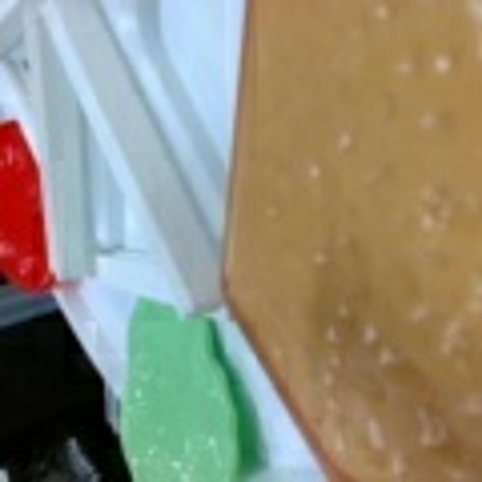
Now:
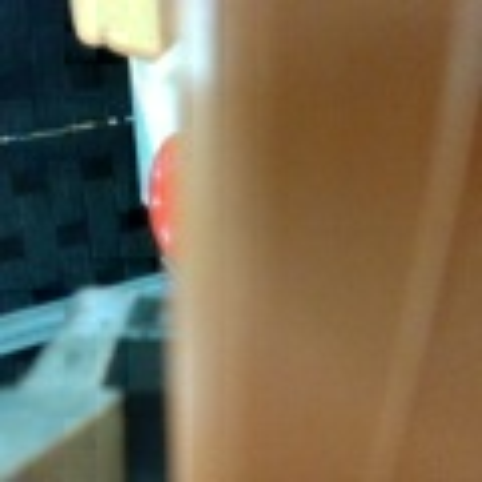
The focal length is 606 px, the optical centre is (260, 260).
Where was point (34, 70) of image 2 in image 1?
out of view
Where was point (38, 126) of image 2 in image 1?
out of view
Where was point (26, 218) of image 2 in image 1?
out of view
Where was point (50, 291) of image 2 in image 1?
out of view
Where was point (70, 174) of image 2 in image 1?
out of view
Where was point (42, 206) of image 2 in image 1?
out of view
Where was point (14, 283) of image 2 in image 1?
out of view
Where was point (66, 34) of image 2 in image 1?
out of view
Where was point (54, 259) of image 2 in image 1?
out of view
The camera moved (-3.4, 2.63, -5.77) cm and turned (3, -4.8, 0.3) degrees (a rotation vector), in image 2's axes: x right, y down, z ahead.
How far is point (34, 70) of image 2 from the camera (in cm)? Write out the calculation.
In image 1: out of view, so can't triangulate
Depth by eye ≈ 62.4 cm
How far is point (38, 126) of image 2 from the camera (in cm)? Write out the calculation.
In image 1: out of view, so can't triangulate
Depth by eye ≈ 65.2 cm
